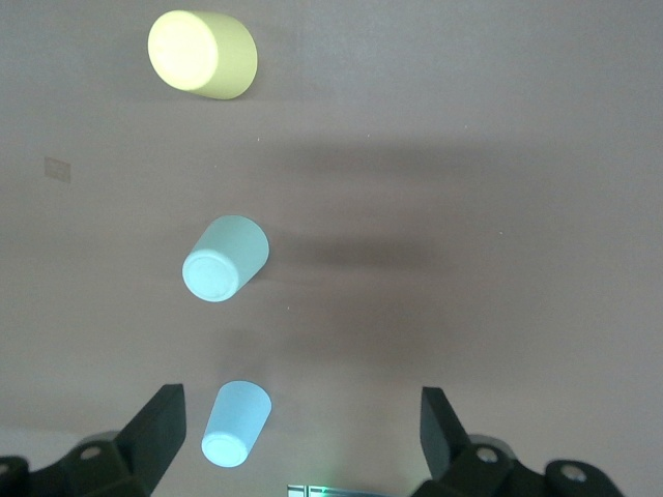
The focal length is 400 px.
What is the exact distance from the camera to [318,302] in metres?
0.478

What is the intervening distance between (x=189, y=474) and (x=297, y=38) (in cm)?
63.0

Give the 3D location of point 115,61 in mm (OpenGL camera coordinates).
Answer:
(-218, 188, -396)

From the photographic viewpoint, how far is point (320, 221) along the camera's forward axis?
0.438 m

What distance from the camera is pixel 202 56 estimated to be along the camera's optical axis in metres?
0.309

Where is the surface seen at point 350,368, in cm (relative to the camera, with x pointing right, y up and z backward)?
(2.1, -15.0, -51.0)

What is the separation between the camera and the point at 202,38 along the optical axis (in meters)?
0.304

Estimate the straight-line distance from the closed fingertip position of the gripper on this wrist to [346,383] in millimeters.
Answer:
375

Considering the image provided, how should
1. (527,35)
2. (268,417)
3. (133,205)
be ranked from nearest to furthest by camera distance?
(527,35)
(133,205)
(268,417)

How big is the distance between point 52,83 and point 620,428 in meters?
0.774

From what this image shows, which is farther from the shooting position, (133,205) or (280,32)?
(133,205)

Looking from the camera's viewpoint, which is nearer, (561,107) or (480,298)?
(561,107)

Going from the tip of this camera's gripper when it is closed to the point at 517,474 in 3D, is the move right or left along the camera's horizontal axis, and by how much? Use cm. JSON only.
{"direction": "right", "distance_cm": 5.8}

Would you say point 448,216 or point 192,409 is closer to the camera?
point 448,216

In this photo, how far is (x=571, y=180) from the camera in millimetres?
397

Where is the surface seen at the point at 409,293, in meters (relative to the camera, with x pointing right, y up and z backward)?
(0.087, -0.050, -0.462)

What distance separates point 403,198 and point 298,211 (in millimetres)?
113

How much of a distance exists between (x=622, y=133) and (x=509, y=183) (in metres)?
0.109

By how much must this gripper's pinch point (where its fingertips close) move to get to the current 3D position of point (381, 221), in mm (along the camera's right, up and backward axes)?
(62, 91, -268)

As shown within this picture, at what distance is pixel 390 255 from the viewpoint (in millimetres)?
446

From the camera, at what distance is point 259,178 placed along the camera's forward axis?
427mm

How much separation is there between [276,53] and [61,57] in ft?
0.721

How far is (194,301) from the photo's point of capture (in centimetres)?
49.5

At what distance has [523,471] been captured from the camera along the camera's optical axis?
0.105m

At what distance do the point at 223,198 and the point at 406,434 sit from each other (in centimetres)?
39.4

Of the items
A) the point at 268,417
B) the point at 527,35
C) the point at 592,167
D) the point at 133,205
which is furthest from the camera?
the point at 268,417

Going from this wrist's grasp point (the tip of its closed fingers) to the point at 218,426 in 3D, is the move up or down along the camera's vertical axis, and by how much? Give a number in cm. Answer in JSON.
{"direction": "down", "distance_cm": 14.9}
